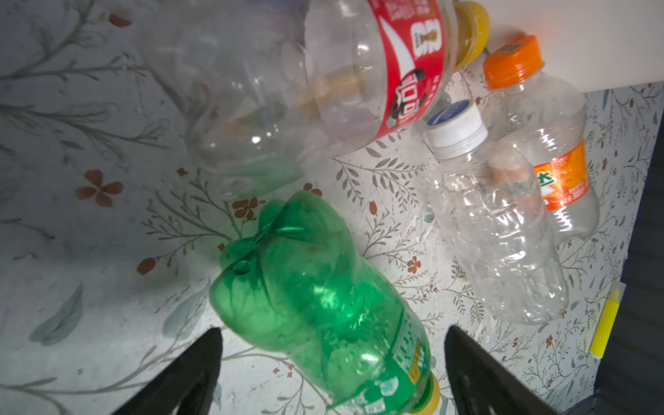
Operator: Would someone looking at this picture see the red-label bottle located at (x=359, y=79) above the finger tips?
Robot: Yes.
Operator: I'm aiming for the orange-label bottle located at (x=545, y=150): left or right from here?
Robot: Right, no doubt.
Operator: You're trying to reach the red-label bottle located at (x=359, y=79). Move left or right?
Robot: Right, judging by the image.
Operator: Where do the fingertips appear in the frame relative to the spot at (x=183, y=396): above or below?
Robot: In the frame, the fingertips are above the spot at (x=183, y=396).
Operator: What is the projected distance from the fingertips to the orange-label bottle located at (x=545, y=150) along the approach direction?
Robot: The orange-label bottle located at (x=545, y=150) is 9.4 cm ahead.
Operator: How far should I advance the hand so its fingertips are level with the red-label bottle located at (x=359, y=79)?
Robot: Around 2.9 cm to go.
